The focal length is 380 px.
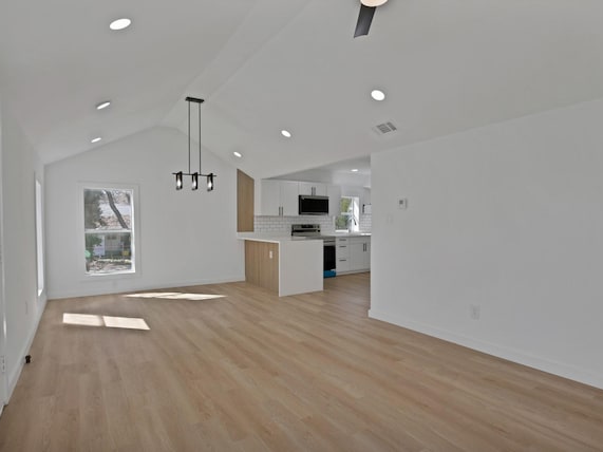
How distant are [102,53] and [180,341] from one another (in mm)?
2823

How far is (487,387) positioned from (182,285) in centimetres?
566

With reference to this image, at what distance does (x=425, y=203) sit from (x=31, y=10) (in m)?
3.72

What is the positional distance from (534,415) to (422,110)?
8.85ft

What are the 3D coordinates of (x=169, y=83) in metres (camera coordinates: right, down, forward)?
(-1.43, -1.54, 4.11)

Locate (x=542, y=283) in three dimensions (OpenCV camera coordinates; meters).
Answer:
(2.09, 0.50, 3.26)

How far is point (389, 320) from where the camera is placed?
15.5 feet

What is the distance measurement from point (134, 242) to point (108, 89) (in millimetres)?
3868

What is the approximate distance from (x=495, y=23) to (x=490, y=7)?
6.0 inches

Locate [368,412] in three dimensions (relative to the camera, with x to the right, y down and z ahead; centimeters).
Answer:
(45, 126, 254)

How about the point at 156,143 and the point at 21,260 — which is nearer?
the point at 21,260

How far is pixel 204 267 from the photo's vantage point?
744cm

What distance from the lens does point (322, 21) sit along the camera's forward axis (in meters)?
3.00

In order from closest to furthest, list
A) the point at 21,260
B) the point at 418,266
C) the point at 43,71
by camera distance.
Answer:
1. the point at 43,71
2. the point at 21,260
3. the point at 418,266

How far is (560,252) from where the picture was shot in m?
3.14

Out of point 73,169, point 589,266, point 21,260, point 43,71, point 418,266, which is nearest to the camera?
point 43,71

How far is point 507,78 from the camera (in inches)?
116

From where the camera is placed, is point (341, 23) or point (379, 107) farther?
point (379, 107)

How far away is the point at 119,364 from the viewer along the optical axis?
3.41 metres

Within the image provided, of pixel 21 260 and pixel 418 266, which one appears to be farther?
pixel 418 266

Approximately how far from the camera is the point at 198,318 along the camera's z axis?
16.3 feet

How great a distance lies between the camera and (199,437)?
7.42 ft

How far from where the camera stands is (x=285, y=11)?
9.51ft
